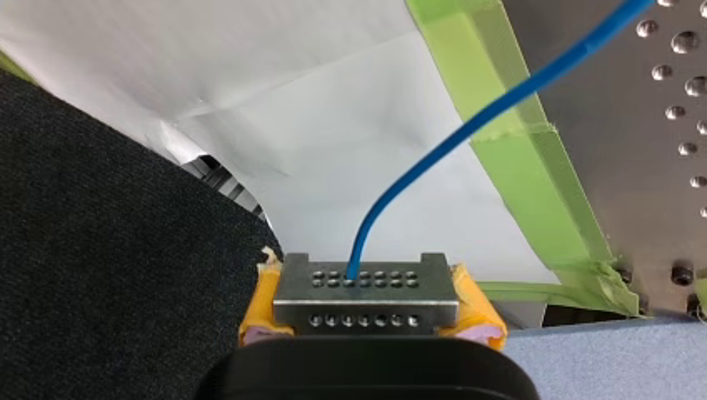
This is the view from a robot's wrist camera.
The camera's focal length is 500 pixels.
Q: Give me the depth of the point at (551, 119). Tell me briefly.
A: Maybe 232 mm.
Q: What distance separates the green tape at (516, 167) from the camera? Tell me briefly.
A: The depth is 263 mm.
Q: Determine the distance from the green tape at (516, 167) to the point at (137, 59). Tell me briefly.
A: Somewhere around 280 mm.
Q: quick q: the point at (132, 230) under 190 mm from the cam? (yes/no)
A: no
